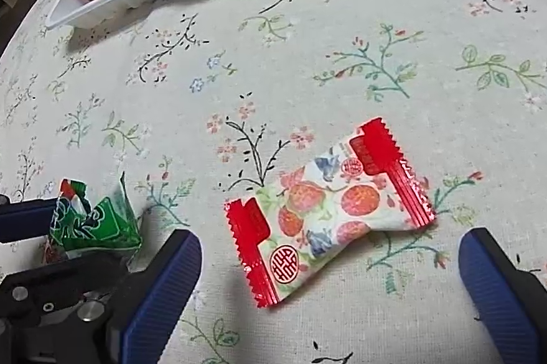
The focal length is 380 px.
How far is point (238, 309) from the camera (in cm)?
12.9
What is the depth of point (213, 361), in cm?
11.9
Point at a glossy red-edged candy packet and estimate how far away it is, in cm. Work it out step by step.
Position in the image: (358, 187)
Opposite edges: (239, 256), (410, 167)
Span in pixels = √((410 - 239)² + (256 - 167)²) = 193 px
Real span ≈ 7.0 cm
Depth = focal length × real span / span in pixels = 380 × 7.0 / 193 = 13.8 cm
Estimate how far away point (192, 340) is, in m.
0.126
